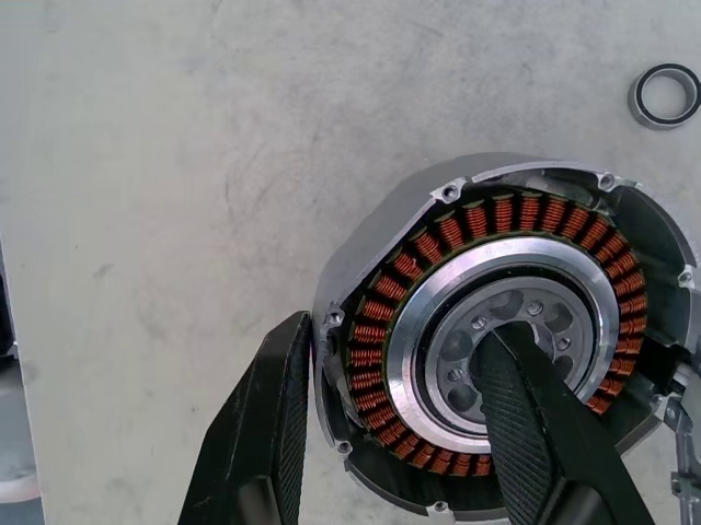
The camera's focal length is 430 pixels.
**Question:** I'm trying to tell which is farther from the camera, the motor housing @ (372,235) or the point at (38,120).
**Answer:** the point at (38,120)

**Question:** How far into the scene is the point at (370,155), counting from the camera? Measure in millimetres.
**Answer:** 129 mm

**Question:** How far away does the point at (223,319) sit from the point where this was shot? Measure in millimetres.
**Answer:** 130 mm

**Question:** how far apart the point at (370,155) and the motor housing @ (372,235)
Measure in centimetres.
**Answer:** 4.4 cm

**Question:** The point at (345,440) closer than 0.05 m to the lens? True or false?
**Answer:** false

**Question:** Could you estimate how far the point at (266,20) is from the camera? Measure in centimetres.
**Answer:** 13.3 cm

